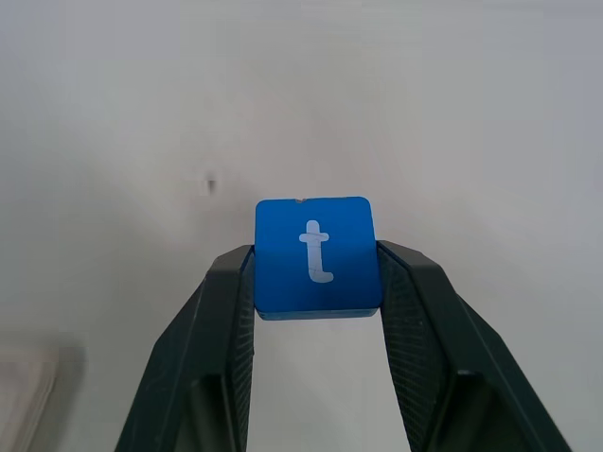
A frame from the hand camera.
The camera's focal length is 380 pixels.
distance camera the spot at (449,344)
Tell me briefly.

The spot at (449,344) lies at roughly 2.4 inches from the camera.

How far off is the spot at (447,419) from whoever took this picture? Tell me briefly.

Looking through the camera, the spot at (447,419) is about 2.4 inches away.

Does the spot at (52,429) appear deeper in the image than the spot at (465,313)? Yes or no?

Yes

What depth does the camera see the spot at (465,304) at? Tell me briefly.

The spot at (465,304) sits 2.8 inches from the camera.

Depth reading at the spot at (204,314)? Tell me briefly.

From the lens, the spot at (204,314) is about 2.6 inches away.

